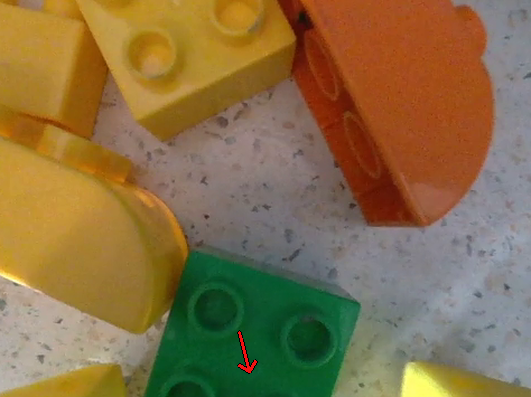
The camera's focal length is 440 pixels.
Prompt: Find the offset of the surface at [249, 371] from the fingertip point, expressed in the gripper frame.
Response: left by 0.2 centimetres, then up by 1.6 centimetres, then back by 1.3 centimetres

